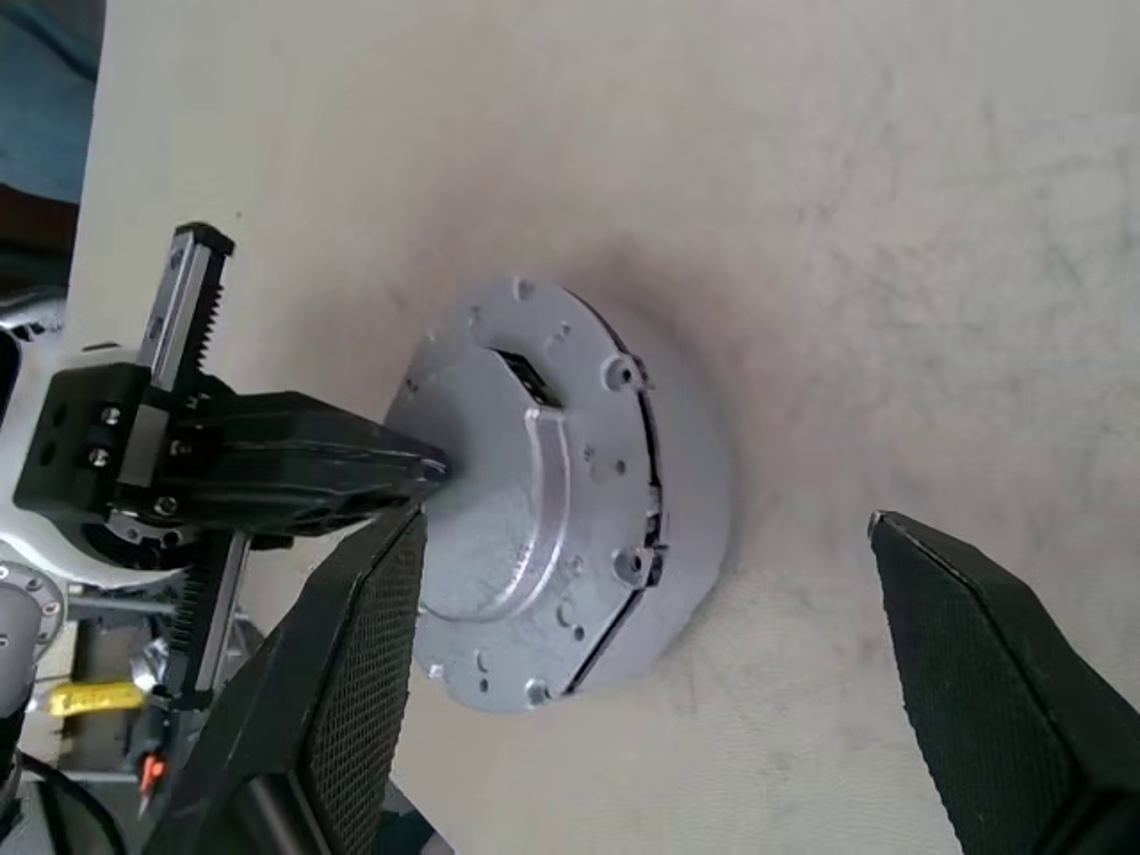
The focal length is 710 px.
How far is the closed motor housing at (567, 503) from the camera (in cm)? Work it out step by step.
Actual size ≈ 8.6 cm
Edges: (542, 282), (588, 689)
Size in the image = √((588 - 542)² + (689 - 282)²) = 410 px
Depth = focal length × actual size / size in the image = 710 × 8.6 / 410 = 14.9 cm
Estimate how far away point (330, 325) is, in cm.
27.5
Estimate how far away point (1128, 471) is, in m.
0.11
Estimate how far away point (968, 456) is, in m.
0.12
